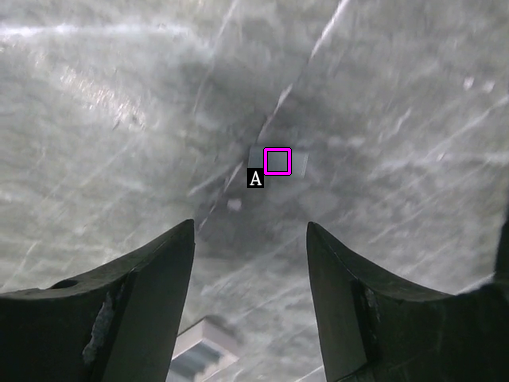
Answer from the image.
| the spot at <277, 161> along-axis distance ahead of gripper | 0.023 m |
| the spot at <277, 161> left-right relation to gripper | right |
